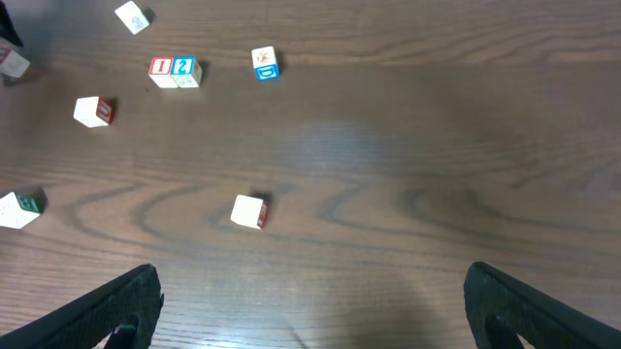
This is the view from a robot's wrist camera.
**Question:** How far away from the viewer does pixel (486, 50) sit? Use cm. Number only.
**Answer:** 43.0

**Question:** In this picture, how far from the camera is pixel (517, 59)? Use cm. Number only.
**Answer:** 42.2

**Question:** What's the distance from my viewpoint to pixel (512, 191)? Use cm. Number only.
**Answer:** 36.5

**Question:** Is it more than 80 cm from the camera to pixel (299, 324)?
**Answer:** no

